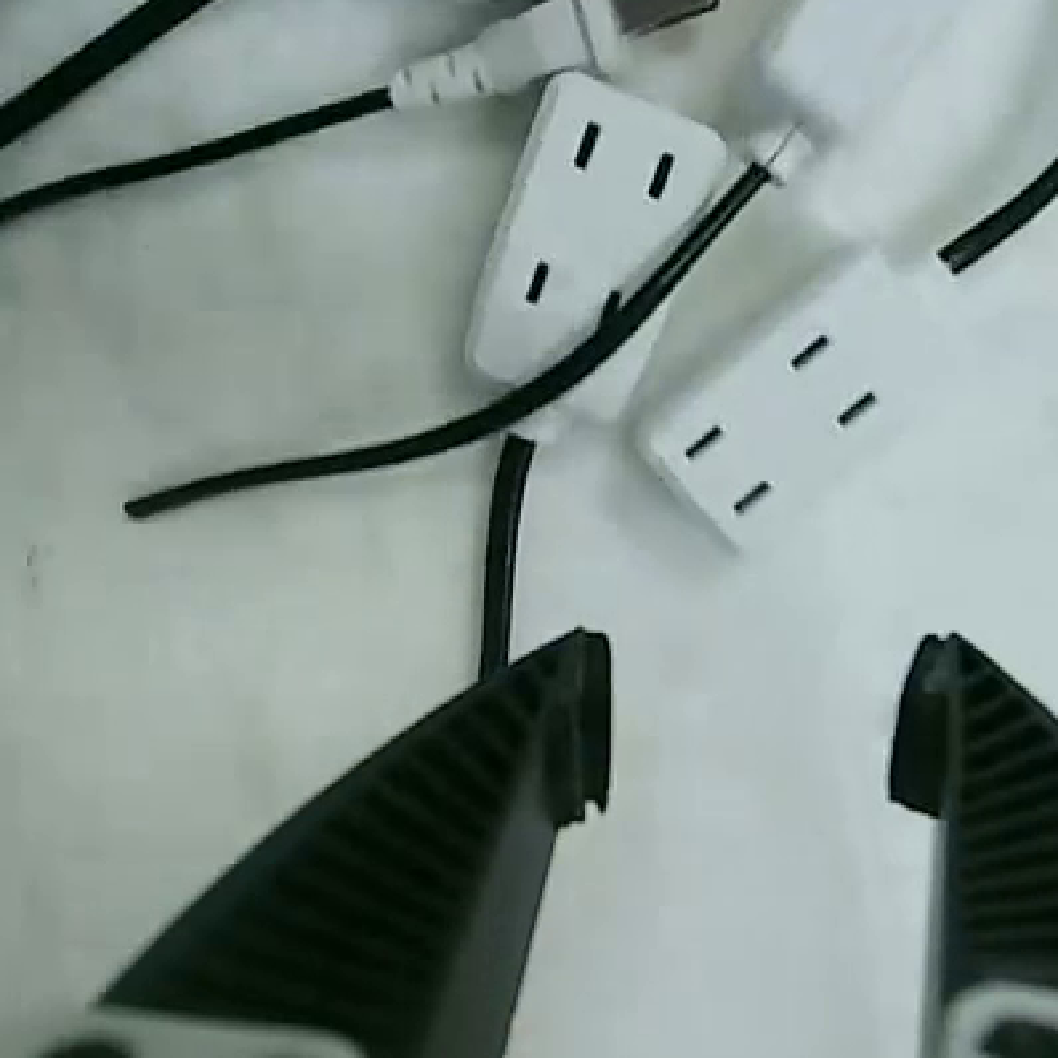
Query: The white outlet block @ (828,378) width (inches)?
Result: About 1.2 inches, judging by the image.
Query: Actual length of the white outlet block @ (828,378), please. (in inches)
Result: around 2.3 inches
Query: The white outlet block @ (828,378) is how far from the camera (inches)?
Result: Somewhere near 8.0 inches.
